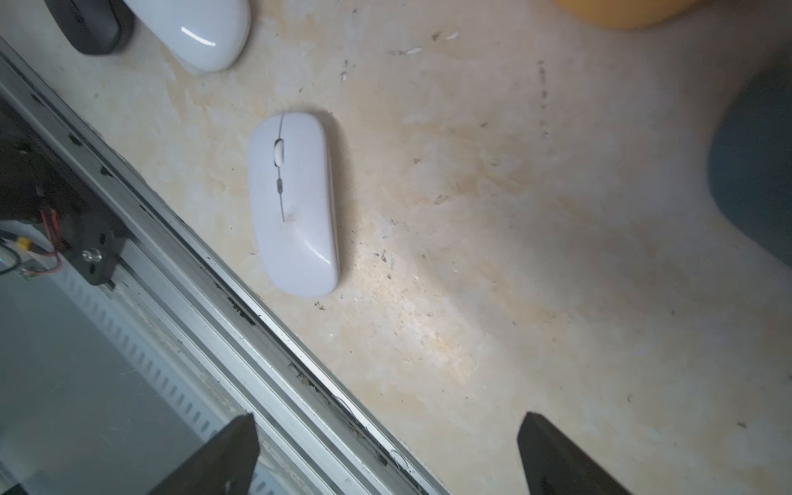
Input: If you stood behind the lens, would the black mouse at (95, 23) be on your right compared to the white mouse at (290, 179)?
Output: No
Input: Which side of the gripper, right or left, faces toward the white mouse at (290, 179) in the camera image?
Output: Left
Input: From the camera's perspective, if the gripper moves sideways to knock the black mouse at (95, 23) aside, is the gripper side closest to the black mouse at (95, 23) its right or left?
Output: Left
